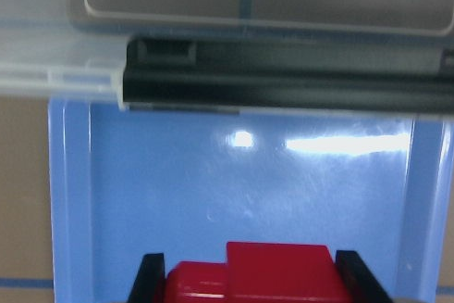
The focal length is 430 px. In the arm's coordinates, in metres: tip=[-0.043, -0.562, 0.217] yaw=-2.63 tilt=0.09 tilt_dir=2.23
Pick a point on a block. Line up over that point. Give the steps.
Block: at (255, 292)
Going straight down, the gripper lands at: (249, 272)
Error right in the picture ≈ 0.000 m
Error up in the picture ≈ 0.009 m (measured in the arm's xy plane; from this camera angle, the point appears below the landing spot)
Picture right, in the arm's axes = (cos(yaw), sin(yaw)) = (cos(-2.63), sin(-2.63)) = (-0.872, -0.490)
Picture up, in the arm's axes = (-sin(yaw), cos(yaw)) = (0.490, -0.872)
Move = error right × picture right + error up × picture up = 0.000 × (-0.872, -0.490) + 0.009 × (0.490, -0.872) = (0.004, -0.008) m
Target = tip + move = (-0.043, -0.562) + (0.004, -0.008) = (-0.039, -0.570) m
Distance to move = √(0.004² + (-0.008)²) = 0.009 m
Lined up before moving (within 0.02 m)? 0.009 < 0.02, so yes
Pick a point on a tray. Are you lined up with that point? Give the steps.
Tray: at (241, 182)
Going straight down, the gripper lands at: (249, 272)
Error right in the picture ≈ 0.013 m
Error up in the picture ≈ -0.042 m (measured in the arm's xy plane; from this camera angle, the point appears above the landing spot)
Picture right, in the arm's axes = (cos(yaw), sin(yaw)) = (cos(-2.63), sin(-2.63)) = (-0.872, -0.490)
Picture up, in the arm's axes = (-sin(yaw), cos(yaw)) = (0.490, -0.872)
Move = error right × picture right + error up × picture up = 0.013 × (-0.872, -0.490) + (-0.042) × (0.490, -0.872) = (-0.032, 0.030) m
Target = tip + move = (-0.043, -0.562) + (-0.032, 0.030) = (-0.075, -0.532) m
Distance to move = √((-0.032)² + 0.030²) = 0.044 m
Lined up (within 0.02 m)? 0.044 ≥ 0.02, so no
